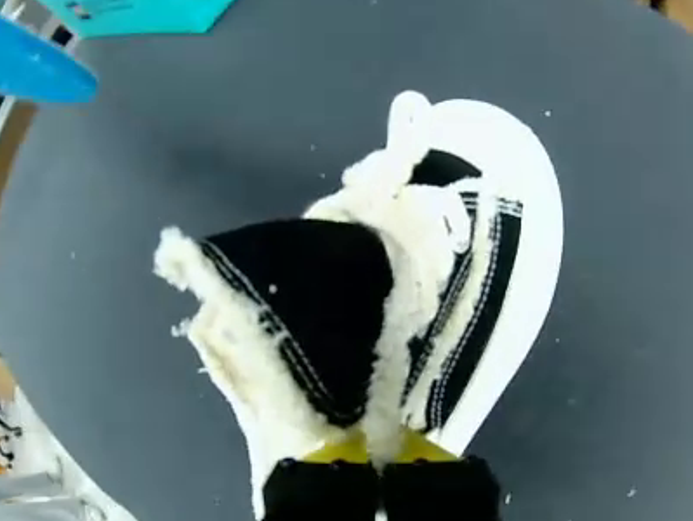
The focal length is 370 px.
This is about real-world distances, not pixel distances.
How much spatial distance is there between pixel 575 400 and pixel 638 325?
0.07m

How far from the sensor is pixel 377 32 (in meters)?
0.26

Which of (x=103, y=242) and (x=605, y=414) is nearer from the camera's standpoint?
(x=605, y=414)

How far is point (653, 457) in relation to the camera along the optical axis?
0.15 metres

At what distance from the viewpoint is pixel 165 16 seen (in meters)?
0.29

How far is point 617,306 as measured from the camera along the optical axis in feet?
0.60

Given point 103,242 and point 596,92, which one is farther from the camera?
point 103,242

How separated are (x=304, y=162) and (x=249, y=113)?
7.4 cm

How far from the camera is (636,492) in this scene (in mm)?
153

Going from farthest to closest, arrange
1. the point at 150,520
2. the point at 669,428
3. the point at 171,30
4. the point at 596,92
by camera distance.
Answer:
the point at 171,30, the point at 150,520, the point at 596,92, the point at 669,428

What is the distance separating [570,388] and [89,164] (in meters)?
0.49

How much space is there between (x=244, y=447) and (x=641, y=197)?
1.093ft

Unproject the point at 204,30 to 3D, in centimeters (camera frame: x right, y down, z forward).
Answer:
(-15.4, -24.3, 30.8)

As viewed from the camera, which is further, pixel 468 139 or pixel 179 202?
pixel 179 202

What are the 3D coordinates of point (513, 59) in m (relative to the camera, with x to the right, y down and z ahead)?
(0.124, -0.158, 0.229)

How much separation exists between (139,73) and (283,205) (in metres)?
0.28

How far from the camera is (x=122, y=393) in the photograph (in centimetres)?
26.2

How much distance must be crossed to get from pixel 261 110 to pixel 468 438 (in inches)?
11.01

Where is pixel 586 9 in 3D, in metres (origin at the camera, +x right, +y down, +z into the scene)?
(0.214, -0.241, 0.223)

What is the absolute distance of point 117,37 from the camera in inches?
14.59

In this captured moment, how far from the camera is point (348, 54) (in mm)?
262

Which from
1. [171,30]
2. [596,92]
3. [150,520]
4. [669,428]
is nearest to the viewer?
[669,428]

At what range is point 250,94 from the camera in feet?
0.91
